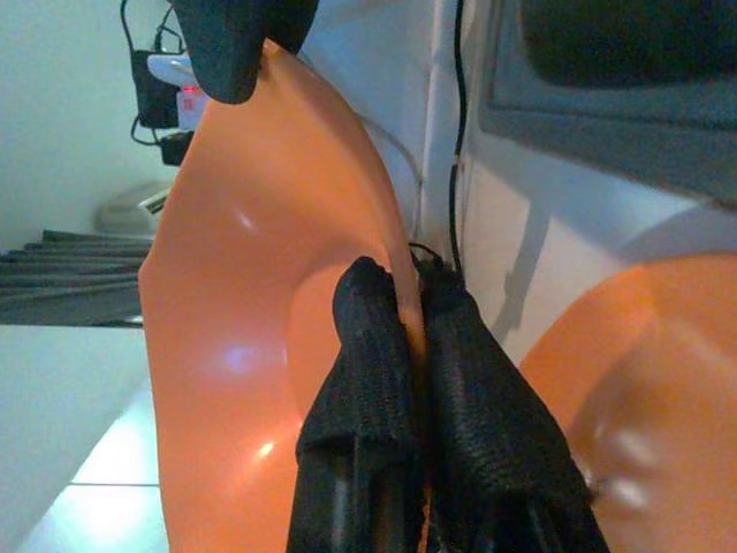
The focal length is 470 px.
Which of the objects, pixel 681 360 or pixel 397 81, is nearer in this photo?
pixel 681 360

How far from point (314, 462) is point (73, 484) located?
3.251 ft

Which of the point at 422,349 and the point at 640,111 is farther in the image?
the point at 640,111

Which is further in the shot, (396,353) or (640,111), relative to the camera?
(640,111)

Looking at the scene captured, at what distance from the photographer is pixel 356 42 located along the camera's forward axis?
42.7cm

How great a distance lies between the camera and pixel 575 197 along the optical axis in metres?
0.23

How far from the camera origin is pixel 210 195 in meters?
0.21

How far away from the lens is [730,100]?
0.435 feet

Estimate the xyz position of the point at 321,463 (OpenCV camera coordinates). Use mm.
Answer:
(-7, 25, 61)

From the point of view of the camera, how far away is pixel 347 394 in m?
0.07

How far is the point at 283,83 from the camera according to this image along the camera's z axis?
12.0 cm

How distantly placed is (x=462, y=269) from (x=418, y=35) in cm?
22.6

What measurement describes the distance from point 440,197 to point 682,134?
32.8cm

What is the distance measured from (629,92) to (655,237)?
6.4 cm

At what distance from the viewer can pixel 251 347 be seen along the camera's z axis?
0.23 metres

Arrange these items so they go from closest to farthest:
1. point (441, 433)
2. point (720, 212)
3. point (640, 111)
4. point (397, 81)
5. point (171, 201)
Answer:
point (441, 433) < point (720, 212) < point (640, 111) < point (171, 201) < point (397, 81)

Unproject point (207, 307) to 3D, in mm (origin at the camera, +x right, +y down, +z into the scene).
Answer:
(-85, 15, 236)

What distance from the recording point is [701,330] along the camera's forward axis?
13.8 centimetres

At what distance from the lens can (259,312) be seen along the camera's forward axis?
229mm

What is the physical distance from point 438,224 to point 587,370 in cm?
30.3

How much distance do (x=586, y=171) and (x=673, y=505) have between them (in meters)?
0.14

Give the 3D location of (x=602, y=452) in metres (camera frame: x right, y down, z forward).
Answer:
(0.097, 0.073, 0.190)

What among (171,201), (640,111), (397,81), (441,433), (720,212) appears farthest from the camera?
(397,81)
